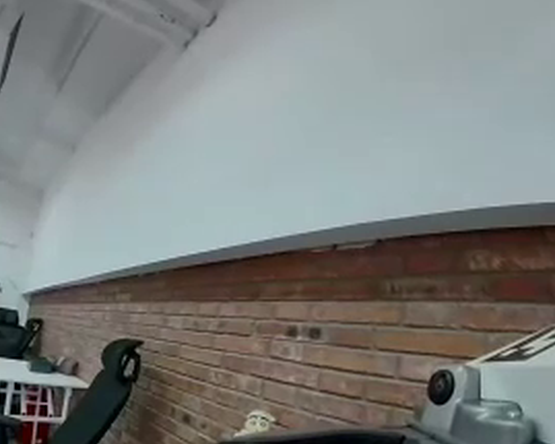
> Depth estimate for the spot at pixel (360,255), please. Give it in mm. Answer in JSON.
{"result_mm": 845}
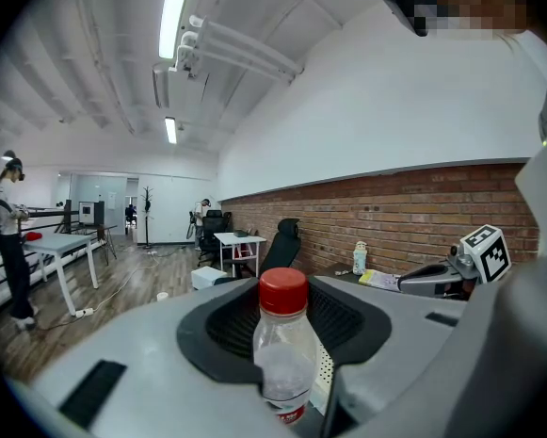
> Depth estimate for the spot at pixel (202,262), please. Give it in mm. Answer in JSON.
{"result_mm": 2831}
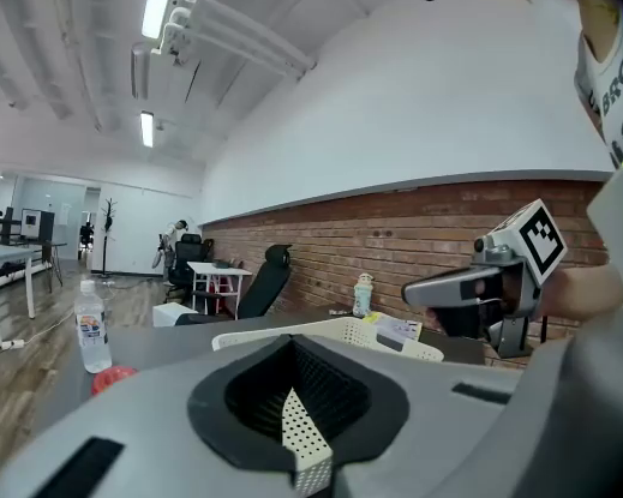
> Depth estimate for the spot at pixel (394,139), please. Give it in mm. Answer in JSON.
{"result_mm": 824}
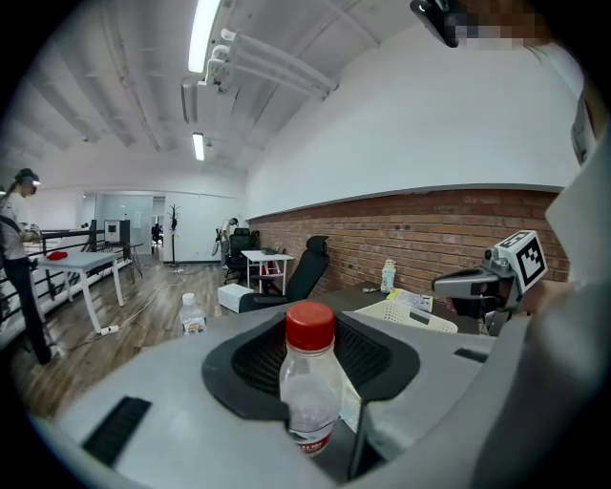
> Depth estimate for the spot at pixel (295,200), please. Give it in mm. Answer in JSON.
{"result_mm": 1817}
